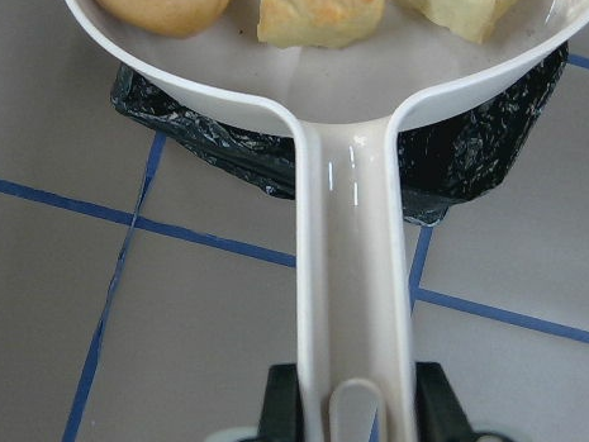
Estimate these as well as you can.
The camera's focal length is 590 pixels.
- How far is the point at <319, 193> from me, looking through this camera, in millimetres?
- Its depth is about 159 millimetres.
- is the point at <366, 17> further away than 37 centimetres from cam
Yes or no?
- No.
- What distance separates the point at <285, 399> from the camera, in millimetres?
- Somewhere near 140 millimetres.
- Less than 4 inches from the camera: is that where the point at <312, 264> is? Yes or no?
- No.
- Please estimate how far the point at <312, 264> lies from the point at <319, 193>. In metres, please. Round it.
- Looks like 0.02 metres.
